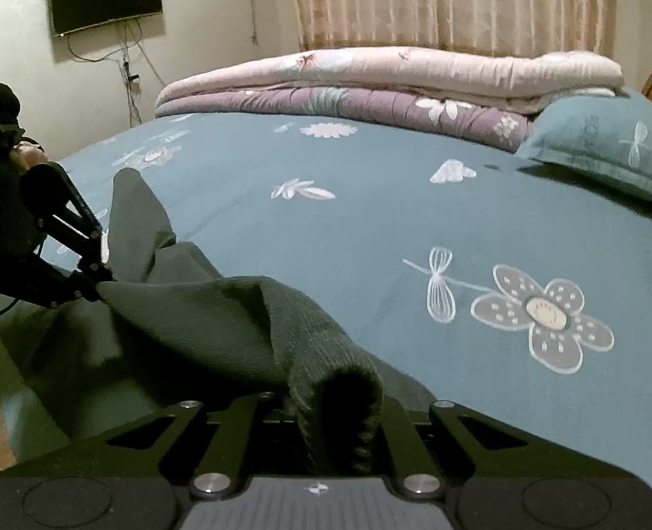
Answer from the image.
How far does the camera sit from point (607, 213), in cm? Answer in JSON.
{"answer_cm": 49.2}
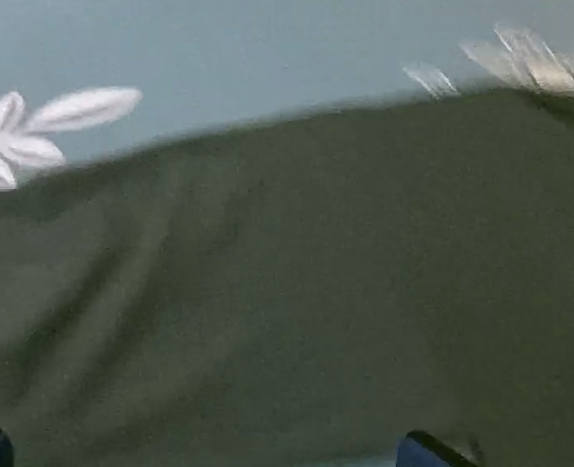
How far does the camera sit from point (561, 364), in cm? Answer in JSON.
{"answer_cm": 26.3}
